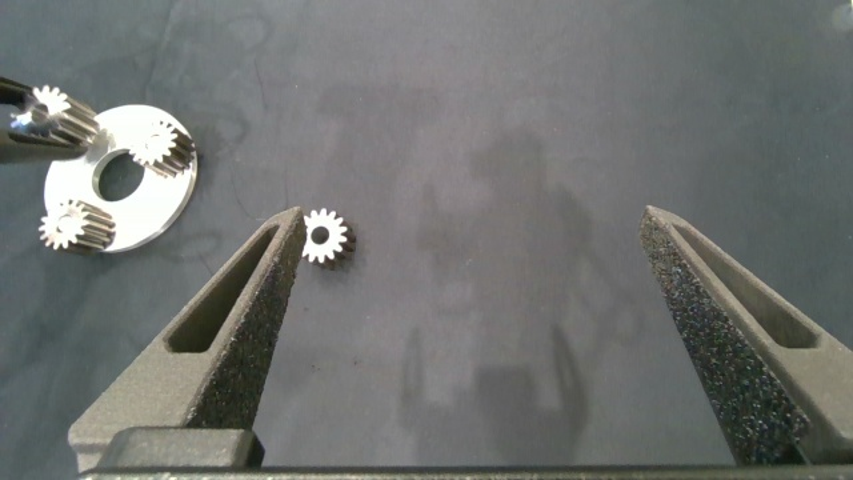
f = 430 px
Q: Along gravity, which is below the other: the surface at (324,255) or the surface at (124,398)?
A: surface at (324,255)
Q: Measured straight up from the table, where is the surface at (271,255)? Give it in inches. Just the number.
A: 9.3
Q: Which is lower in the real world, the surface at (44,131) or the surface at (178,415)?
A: surface at (44,131)
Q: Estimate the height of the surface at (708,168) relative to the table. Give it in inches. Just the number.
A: 0.0
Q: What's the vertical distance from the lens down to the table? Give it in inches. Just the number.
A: 13.0
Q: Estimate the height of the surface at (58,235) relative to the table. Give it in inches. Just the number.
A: 1.4
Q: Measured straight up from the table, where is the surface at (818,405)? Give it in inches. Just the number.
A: 10.0
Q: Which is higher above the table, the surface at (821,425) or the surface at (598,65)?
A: surface at (821,425)
